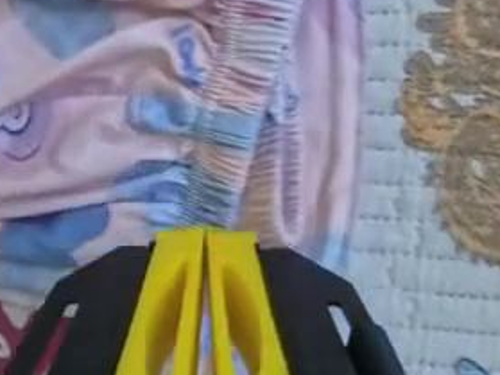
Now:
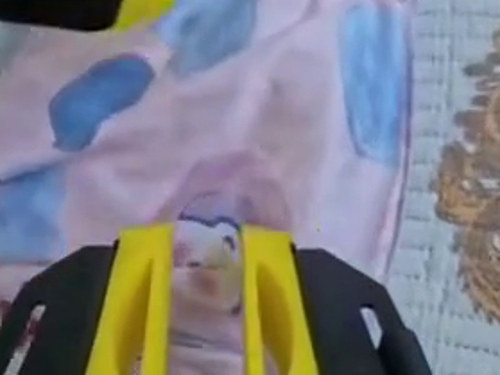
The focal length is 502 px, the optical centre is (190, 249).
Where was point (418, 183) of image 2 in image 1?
[378, 105]
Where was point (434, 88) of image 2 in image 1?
out of view
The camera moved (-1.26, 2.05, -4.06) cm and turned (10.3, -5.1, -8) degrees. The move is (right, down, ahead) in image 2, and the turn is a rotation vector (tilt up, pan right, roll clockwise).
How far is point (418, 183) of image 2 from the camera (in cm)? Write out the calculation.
In image 1: (378, 105)
Lens distortion: too large to triangulate
Depth ≈ 23.5 cm
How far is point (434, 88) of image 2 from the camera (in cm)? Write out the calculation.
In image 1: out of view, so can't triangulate
Depth ≈ 23.5 cm
